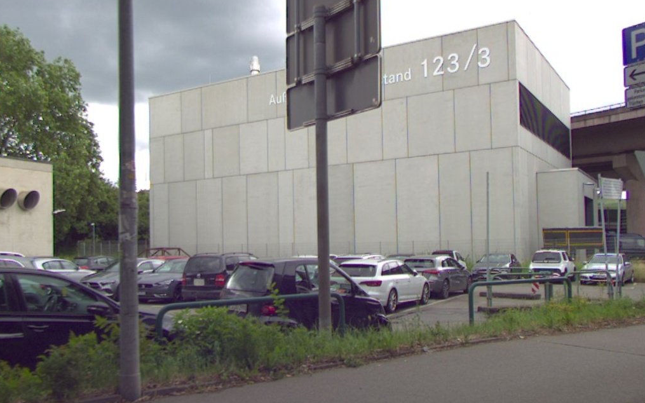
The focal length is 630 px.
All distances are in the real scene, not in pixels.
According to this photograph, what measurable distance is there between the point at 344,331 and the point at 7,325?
4360 mm

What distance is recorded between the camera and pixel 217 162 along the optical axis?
5613 cm

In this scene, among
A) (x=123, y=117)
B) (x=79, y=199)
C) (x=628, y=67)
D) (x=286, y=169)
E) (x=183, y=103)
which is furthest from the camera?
(x=183, y=103)

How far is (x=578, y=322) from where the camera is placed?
10253 mm

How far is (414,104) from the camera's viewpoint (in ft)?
156

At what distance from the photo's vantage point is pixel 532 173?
4601 cm

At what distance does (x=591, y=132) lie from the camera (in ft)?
230

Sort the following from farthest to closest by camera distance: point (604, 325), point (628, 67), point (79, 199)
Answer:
point (79, 199) → point (604, 325) → point (628, 67)

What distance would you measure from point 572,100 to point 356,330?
5979 cm

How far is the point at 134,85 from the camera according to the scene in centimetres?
550

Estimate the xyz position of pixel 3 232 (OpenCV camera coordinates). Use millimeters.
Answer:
(-17427, 1585, 32875)

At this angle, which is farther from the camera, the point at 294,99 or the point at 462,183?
the point at 462,183

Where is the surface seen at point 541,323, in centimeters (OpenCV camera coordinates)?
(332, 181, 999)

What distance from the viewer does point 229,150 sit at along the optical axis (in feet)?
182

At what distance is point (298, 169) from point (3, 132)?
2305 cm

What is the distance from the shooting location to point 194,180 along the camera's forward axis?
5737cm

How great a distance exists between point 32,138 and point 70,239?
966 inches

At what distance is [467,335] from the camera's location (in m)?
8.61

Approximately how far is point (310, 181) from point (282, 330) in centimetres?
4269

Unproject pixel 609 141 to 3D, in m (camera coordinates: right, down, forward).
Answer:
(28.96, -5.79, 67.98)

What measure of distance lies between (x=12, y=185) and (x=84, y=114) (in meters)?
15.6

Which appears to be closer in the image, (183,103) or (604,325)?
(604,325)

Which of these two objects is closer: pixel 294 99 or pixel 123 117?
pixel 123 117
